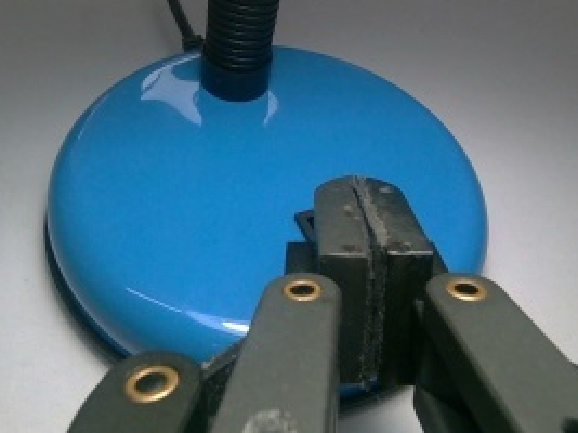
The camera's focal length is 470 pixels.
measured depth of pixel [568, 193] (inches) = 7.6
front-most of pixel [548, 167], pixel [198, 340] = pixel [198, 340]
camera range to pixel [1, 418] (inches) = 4.5
